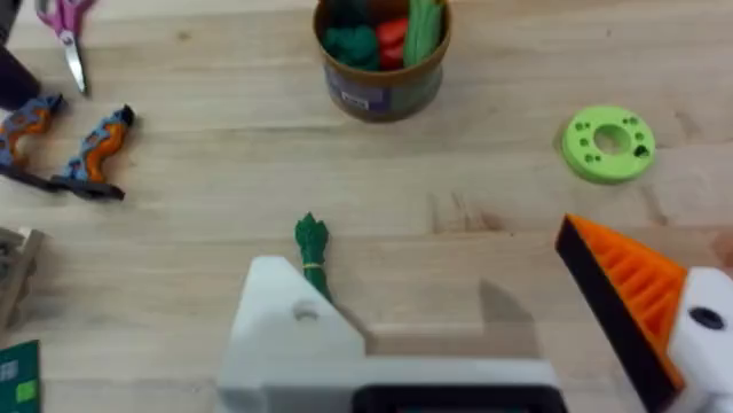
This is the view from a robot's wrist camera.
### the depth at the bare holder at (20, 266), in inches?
17.2 inches

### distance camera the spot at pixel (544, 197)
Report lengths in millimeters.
442 millimeters

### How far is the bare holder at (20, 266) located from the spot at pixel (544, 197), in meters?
0.556 meters

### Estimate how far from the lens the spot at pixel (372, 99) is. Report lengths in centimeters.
43.4 centimeters

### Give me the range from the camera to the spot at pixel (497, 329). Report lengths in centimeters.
40.0 centimeters

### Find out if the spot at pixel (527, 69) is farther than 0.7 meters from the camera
no

